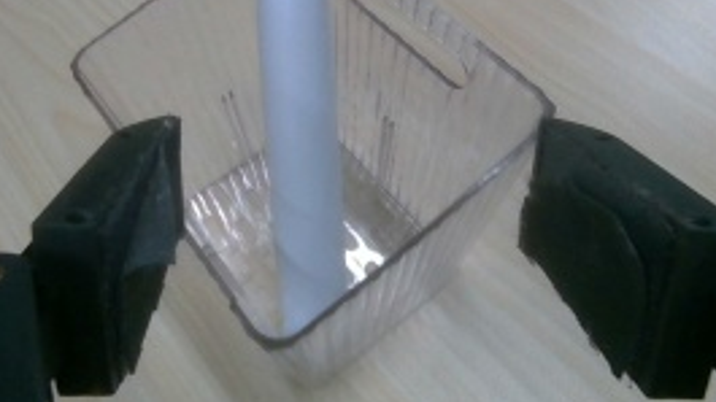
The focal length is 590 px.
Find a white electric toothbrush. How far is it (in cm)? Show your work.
Location: (298, 117)
Endpoints: (263, 65), (333, 61)
Apparent span = √((333 - 263)² + (65 - 61)²) = 70 px
Real span ≈ 2.2 cm
Depth = focal length · real span / apparent span = 590 · 2.2 / 70 = 18.5 cm
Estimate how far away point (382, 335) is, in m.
0.221
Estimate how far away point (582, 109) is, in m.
0.279
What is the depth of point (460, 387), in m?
0.219
